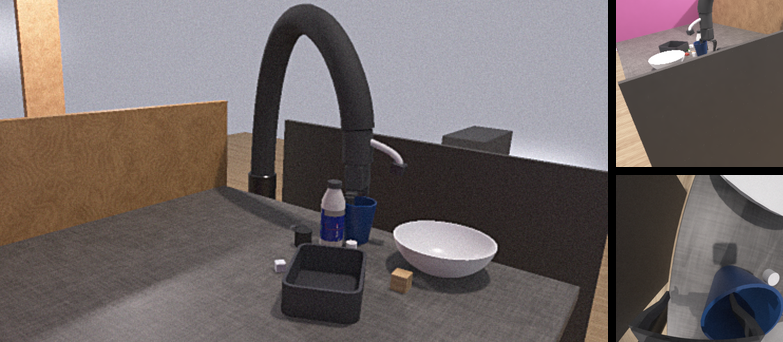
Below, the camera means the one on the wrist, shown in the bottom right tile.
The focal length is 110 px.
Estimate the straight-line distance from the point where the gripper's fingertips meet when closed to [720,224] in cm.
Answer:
10.8

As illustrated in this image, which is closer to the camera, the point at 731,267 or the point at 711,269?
the point at 731,267

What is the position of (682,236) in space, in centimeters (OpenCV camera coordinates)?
(-2.5, -3.2, 15.6)

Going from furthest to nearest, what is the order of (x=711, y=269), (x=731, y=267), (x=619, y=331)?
(x=619, y=331) > (x=711, y=269) > (x=731, y=267)

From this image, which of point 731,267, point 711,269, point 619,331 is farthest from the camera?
point 619,331

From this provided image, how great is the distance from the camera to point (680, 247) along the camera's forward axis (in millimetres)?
160

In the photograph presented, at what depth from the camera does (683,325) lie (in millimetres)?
193

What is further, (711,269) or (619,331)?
(619,331)

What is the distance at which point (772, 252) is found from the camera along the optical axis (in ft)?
0.48

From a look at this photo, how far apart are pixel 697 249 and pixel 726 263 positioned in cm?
4.7

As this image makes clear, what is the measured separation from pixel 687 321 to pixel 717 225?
0.615 feet

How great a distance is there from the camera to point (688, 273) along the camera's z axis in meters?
0.17

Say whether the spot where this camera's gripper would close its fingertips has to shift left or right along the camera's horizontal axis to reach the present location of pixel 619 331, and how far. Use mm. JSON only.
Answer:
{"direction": "left", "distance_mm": 432}

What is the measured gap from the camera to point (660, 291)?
1.22 meters

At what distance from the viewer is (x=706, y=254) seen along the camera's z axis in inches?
6.20

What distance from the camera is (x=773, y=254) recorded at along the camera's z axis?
5.71 inches

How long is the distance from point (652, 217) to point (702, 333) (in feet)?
1.95

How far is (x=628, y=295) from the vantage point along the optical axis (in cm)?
46.2

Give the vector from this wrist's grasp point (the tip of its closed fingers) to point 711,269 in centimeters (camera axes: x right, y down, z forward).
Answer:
(1.9, -3.7, 1.7)

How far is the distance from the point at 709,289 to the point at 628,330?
255.7cm

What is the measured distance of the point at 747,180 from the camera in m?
0.12

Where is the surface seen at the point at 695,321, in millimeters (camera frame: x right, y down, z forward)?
(-11, 125, 188)

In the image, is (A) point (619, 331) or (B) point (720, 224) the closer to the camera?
(B) point (720, 224)

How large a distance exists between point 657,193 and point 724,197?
526mm

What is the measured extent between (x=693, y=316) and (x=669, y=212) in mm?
746

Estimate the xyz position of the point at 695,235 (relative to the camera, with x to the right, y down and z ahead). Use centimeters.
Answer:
(-0.5, -3.4, 15.3)
